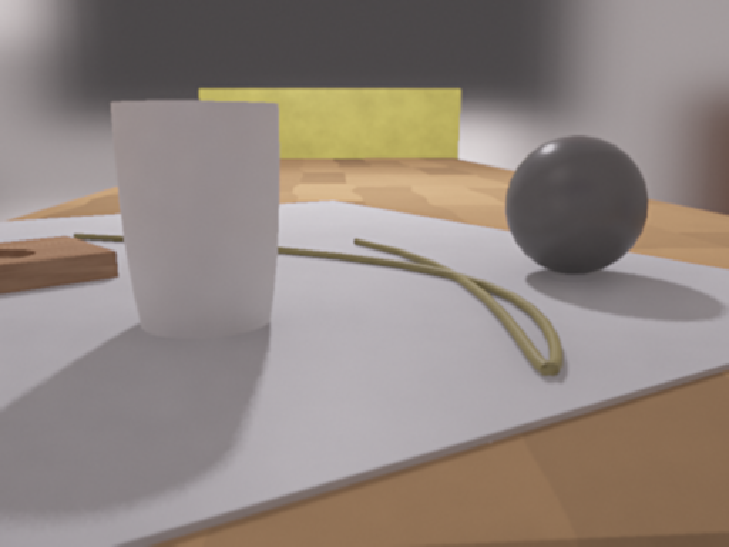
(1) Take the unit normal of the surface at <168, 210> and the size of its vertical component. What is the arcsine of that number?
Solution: 2°
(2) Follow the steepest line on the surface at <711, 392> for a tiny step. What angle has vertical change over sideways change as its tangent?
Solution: 0°
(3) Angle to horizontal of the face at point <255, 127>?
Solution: 90°
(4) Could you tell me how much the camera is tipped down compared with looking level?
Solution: 12°
